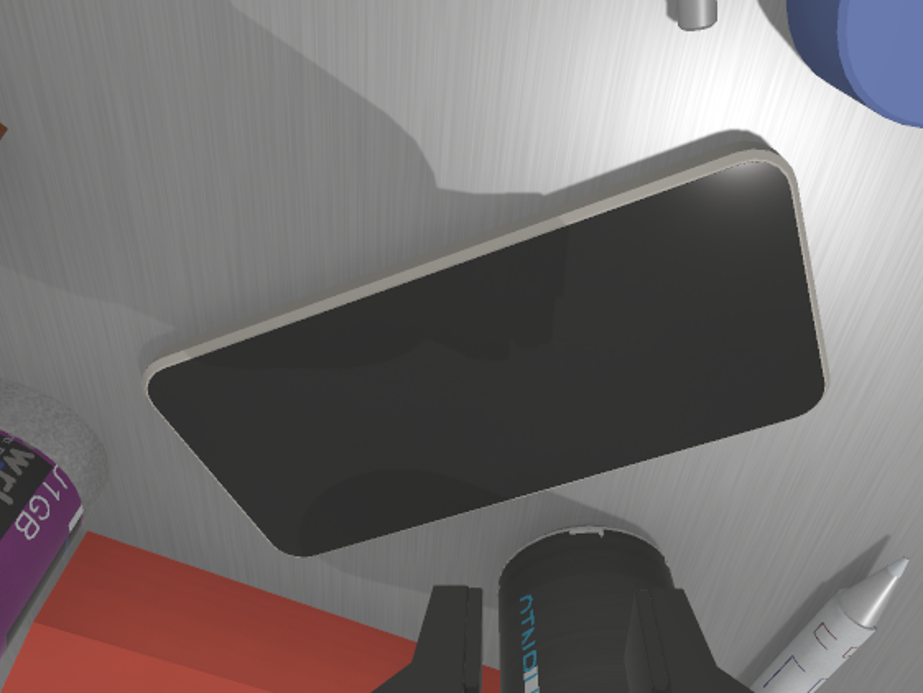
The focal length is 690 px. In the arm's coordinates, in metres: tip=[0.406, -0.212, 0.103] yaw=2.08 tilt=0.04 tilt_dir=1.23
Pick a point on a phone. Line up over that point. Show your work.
Phone: pixel (512, 358)
Spot straight below the gripper: (532, 385)
Gap right in the picture ≈ -0.005 m
Gap up in the picture ≈ 0.009 m
Picture right, in the arm's axes = (cos(yaw), sin(yaw)) = (cos(2.08), sin(2.08)) = (-0.487, 0.873)
Picture up, in the arm's axes = (-sin(yaw), cos(yaw)) = (-0.873, -0.487)
Move = gap right × picture right + gap up × picture up = -0.005 × (-0.487, 0.873) + 0.009 × (-0.873, -0.487) = (-0.005, -0.009) m
New position = tip + move = (0.406, -0.212) + (-0.005, -0.009) = (0.401, -0.221) m
Length of the move = √((-0.005)² + (-0.009)²) = 0.010 m
Already lined up (within 0.02 m)? 0.010 < 0.02, so yes
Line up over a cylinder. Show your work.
Cylinder: pixel (913, 7)
Spot straight below the gripper: (532, 385)
Gap right in the picture ≈ 0.056 m
Gap up in the picture ≈ 0.088 m
Picture right, in the arm's axes = (cos(yaw), sin(yaw)) = (cos(2.08), sin(2.08)) = (-0.487, 0.873)
Picture up, in the arm's axes = (-sin(yaw), cos(yaw)) = (-0.873, -0.487)
Move = gap right × picture right + gap up × picture up = 0.056 × (-0.487, 0.873) + 0.088 × (-0.873, -0.487) = (-0.104, 0.006) m
New position = tip + move = (0.406, -0.212) + (-0.104, 0.006) = (0.302, -0.206) m
Length of the move = √((-0.104)² + 0.006²) = 0.104 m
Already lined up (within 0.02 m)? 0.104 ≥ 0.02, so no
